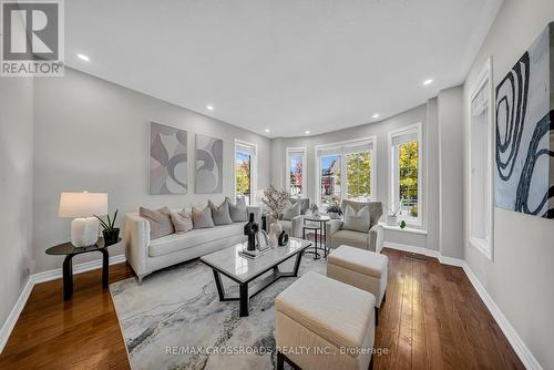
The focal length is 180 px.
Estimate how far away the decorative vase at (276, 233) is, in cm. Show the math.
Opposite edges: (277, 219), (273, 248)
Actual size ≈ 36.8 cm
Size in pixels = √((277 − 273)² + (248 − 219)²) = 29 px
Depth = focal length × actual size / size in pixels = 180 × 36.8 / 29 = 228.4 cm
